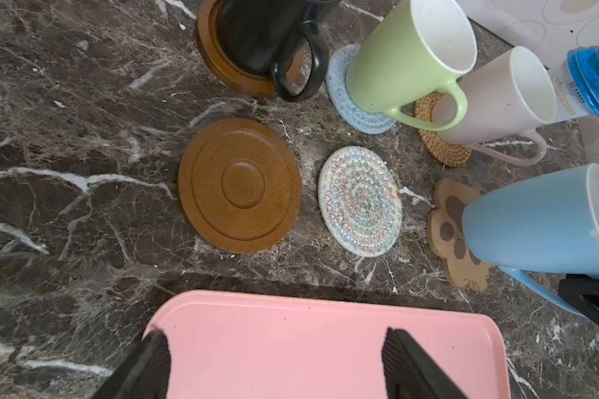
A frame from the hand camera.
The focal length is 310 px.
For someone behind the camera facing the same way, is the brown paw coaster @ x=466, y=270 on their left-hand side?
no
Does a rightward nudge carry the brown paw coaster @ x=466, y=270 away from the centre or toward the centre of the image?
away from the centre
